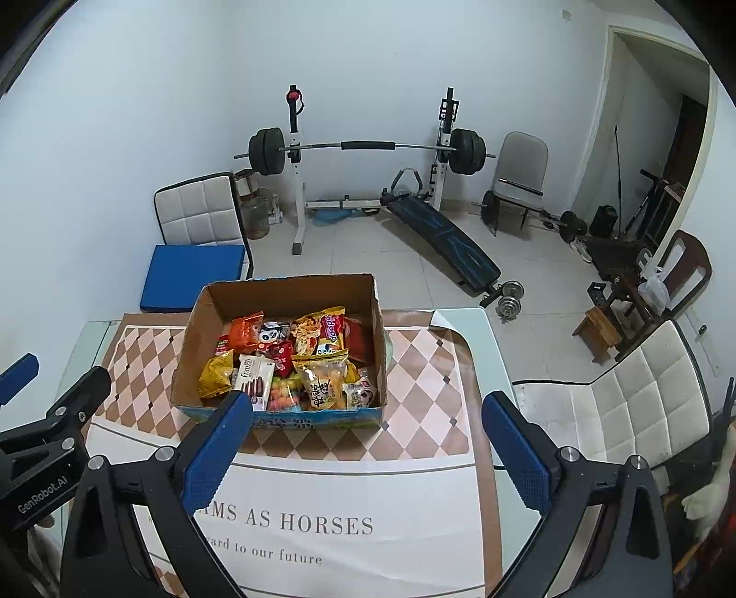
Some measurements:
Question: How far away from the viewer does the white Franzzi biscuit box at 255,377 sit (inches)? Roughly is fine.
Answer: approx. 20 inches

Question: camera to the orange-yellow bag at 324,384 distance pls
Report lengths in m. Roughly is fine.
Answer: approx. 0.48 meters

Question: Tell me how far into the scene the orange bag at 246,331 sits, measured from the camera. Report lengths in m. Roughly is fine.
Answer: approx. 0.55 meters

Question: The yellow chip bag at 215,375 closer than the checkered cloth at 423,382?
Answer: yes

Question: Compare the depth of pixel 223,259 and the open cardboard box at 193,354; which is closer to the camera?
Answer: the open cardboard box at 193,354

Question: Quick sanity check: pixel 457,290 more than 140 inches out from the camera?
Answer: no

